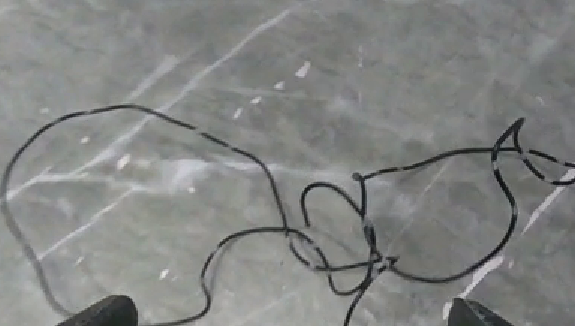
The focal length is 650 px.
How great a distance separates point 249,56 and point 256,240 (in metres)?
0.072

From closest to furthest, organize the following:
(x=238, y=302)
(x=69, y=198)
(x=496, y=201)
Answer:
(x=496, y=201) < (x=238, y=302) < (x=69, y=198)

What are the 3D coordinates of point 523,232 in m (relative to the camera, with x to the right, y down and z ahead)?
(0.084, 0.025, 0.226)

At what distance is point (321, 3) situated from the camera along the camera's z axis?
0.831ft

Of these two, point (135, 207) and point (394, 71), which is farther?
point (135, 207)

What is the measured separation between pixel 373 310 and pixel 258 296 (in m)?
0.045

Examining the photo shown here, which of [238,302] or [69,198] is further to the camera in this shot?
[69,198]

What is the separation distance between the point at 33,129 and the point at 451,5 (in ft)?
0.581

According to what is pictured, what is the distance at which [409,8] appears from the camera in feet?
0.801

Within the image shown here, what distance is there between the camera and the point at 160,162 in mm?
265

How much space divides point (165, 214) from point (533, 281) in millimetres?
143

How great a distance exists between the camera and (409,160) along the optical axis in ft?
0.784

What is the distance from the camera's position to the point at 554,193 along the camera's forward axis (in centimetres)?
22.5

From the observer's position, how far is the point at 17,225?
280 mm

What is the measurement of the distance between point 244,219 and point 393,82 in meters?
0.076

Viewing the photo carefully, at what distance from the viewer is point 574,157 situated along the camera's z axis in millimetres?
224

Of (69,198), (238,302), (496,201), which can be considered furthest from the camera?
(69,198)

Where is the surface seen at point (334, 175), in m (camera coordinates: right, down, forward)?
(0.018, 0.005, 0.246)

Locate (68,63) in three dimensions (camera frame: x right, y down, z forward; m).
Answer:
(-0.091, -0.041, 0.280)

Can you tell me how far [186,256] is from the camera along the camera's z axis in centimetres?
25.9

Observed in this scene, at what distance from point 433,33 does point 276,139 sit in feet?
0.230

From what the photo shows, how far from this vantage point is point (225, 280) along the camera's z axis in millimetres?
254
